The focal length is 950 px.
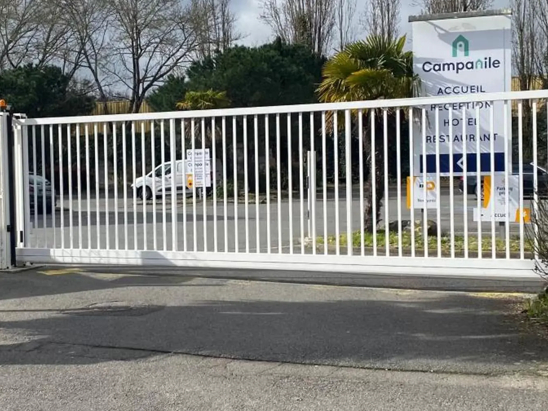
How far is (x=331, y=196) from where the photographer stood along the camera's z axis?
38.9 feet

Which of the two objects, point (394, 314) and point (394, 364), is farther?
point (394, 314)

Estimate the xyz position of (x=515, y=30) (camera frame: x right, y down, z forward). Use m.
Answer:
(9.59, -7.00, 38.77)

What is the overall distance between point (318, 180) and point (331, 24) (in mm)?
28906

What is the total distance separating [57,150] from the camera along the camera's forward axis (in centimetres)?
1224

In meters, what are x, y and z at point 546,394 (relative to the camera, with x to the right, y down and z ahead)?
(1.84, 1.28, 6.60)

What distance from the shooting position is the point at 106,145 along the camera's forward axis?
39.4ft

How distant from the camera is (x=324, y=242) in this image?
10.8 metres

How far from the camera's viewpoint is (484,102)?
399 inches

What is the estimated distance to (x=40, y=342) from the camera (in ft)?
27.3

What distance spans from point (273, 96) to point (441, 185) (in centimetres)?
2485

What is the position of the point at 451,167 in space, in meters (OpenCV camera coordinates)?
(1.86, -0.40, 10.12)

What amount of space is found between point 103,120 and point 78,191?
3.43 ft

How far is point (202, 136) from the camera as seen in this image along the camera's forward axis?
11.3 metres

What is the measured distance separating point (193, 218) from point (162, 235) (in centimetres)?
194

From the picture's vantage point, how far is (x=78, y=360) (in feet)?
25.4

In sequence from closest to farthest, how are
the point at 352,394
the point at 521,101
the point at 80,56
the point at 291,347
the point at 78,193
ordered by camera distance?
the point at 352,394 < the point at 291,347 < the point at 521,101 < the point at 78,193 < the point at 80,56

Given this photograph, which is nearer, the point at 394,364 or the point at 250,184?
the point at 394,364

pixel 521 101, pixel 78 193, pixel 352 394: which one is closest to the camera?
pixel 352 394

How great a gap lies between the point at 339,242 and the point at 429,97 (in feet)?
6.50

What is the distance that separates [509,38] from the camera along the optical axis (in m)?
14.1

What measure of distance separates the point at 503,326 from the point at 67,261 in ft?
19.4

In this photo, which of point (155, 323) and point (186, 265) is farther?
point (186, 265)
